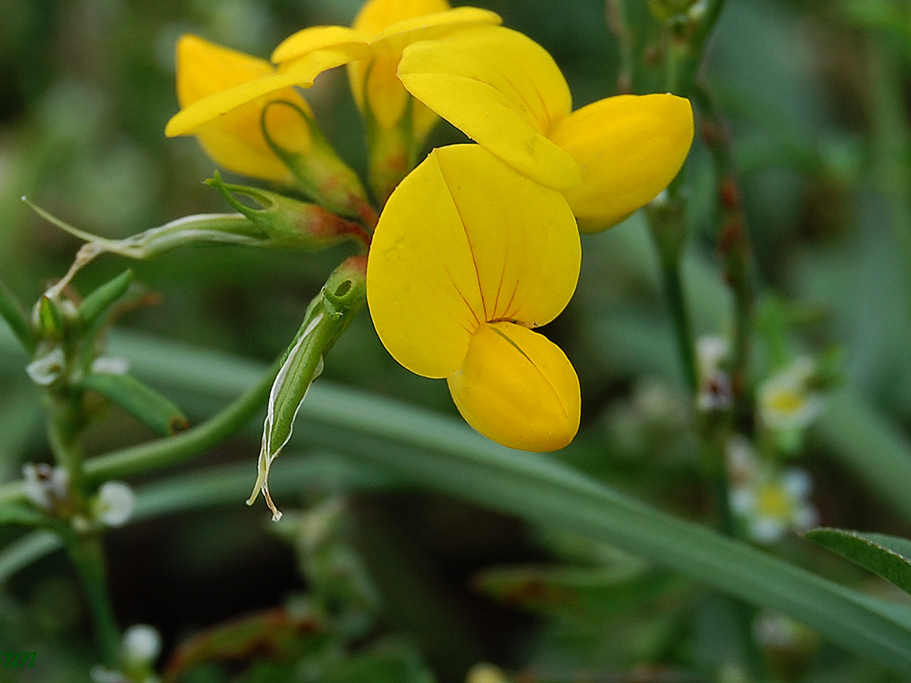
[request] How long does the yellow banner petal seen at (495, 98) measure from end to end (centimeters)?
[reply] 1.0
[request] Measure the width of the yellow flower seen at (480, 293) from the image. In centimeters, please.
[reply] 1.0
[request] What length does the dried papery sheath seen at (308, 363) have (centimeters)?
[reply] 1.2
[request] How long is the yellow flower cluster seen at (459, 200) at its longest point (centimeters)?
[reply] 2.6
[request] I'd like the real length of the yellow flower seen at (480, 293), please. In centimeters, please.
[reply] 1.5
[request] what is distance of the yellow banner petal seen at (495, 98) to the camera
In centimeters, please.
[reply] 8.2
